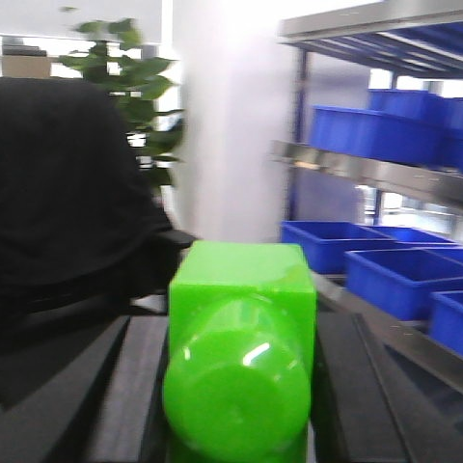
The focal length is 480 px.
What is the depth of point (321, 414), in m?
0.09
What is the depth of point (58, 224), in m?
1.43
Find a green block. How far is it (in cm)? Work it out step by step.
Position in the image: (240, 289)
Edge pixels: (168, 348), (312, 357)
Span in the image = √((312 - 168)² + (357 - 348)²) = 144 px
Real span ≈ 2.8 cm
Distance from the camera = focal length · real span / span in the image = 480 · 2.8 / 144 = 9.3 cm
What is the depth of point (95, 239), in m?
1.49
